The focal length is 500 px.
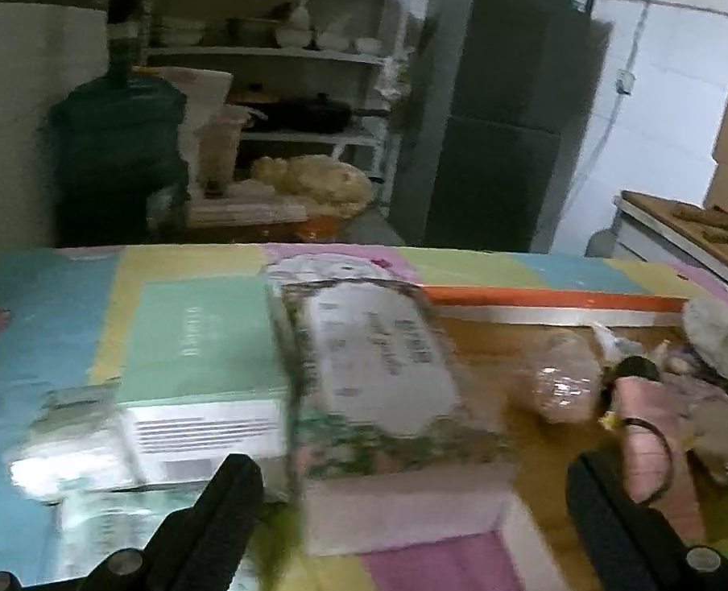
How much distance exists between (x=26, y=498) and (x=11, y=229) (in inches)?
24.83

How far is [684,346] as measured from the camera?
12.13 inches

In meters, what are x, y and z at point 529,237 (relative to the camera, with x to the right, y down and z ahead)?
(0.803, -0.293, 2.310)

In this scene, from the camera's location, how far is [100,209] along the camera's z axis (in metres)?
0.872

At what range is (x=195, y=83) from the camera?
114.6 centimetres

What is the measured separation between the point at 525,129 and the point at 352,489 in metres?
2.091

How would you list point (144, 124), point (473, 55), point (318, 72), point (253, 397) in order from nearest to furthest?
point (253, 397) → point (144, 124) → point (473, 55) → point (318, 72)

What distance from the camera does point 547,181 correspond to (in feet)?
7.106

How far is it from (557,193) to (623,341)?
2.183 meters

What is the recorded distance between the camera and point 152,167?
88.2cm

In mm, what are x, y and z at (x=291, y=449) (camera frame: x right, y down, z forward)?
(-29, 59, 185)

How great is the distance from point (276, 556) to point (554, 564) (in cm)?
11.1

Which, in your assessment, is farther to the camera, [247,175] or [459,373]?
[247,175]

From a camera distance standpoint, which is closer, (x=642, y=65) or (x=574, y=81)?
(x=642, y=65)

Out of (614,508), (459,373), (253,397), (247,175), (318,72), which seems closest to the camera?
(614,508)

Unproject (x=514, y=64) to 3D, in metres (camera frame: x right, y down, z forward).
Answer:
(0.581, -0.948, 1.777)

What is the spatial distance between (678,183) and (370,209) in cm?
121.1

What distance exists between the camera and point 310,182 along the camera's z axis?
1261mm

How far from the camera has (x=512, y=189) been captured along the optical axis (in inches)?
83.60

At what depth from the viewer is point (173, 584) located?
0.067m

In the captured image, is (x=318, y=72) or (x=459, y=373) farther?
(x=318, y=72)

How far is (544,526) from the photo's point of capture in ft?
0.664

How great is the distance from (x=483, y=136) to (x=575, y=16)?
2.215 feet
